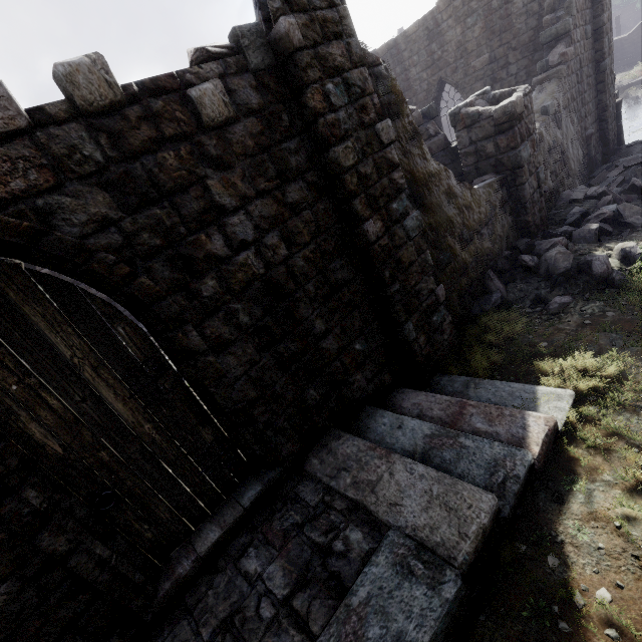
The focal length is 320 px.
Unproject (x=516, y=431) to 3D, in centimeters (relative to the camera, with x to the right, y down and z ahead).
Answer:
(242, 138, 399)

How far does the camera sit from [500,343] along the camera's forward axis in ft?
19.6

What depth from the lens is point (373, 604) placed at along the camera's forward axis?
2791mm

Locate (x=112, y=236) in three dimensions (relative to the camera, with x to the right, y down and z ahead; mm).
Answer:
(-1947, -793, 3002)

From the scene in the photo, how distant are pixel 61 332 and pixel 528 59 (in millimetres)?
19255

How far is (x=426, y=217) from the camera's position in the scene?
6.00 metres

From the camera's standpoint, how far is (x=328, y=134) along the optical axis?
13.7 ft

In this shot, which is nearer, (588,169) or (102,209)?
(102,209)

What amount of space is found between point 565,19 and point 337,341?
13.7m

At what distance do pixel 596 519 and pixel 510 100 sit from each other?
807cm

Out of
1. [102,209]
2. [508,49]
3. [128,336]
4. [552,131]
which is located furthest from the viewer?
[508,49]

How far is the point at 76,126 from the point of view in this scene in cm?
278

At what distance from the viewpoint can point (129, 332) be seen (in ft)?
11.3

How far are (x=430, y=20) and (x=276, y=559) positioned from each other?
69.6ft

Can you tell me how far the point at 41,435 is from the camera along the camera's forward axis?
3031 millimetres

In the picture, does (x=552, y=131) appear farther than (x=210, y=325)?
Yes

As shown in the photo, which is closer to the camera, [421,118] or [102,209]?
[102,209]

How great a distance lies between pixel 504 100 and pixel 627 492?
325 inches

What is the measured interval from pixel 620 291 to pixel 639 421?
117 inches

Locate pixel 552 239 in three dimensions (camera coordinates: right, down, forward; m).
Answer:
(5.40, -1.91, 7.50)

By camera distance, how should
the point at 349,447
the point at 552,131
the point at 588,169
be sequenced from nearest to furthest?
1. the point at 349,447
2. the point at 552,131
3. the point at 588,169

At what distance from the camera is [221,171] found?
3.62 m

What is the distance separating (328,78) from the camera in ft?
13.5
